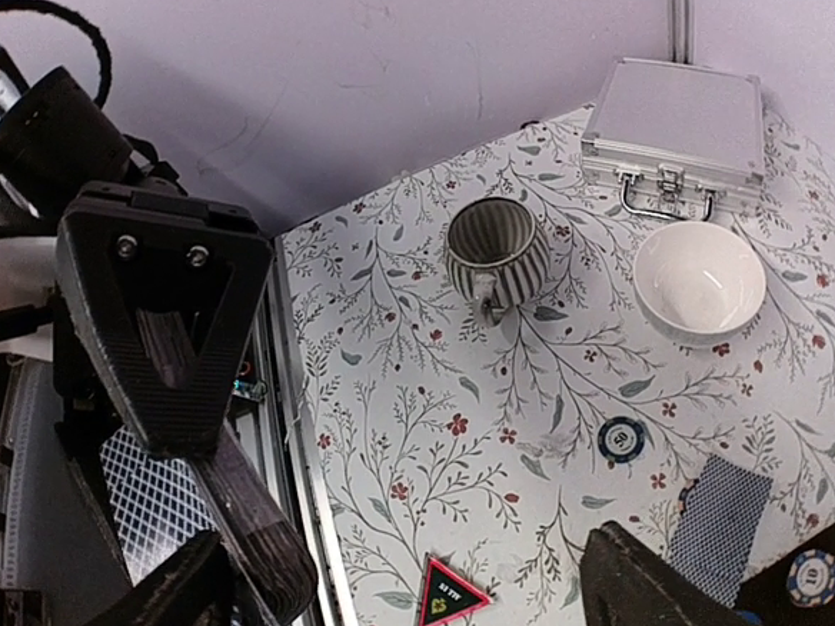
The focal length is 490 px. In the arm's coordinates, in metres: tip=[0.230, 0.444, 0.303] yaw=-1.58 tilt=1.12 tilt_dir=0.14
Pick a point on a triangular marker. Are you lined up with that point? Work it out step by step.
Triangular marker: pixel (448, 599)
Going straight down, the gripper lands at: (525, 602)
Error right in the picture ≈ -0.059 m
Error up in the picture ≈ 0.007 m
Picture right, in the arm's axes = (cos(yaw), sin(yaw)) = (cos(-1.58), sin(-1.58)) = (-0.009, -1.000)
Picture up, in the arm's axes = (-sin(yaw), cos(yaw)) = (1.000, -0.009)
Move = error right * picture right + error up * picture up = -0.059 * (-0.009, -1.000) + 0.007 * (1.000, -0.009) = (0.008, 0.059) m
New position = tip + move = (0.230, 0.444) + (0.008, 0.059) = (0.238, 0.503) m
Length of the move = sqrt(0.008^2 + 0.059^2) = 0.060 m
Lined up (within 0.02 m)? 0.060 >= 0.02, so no
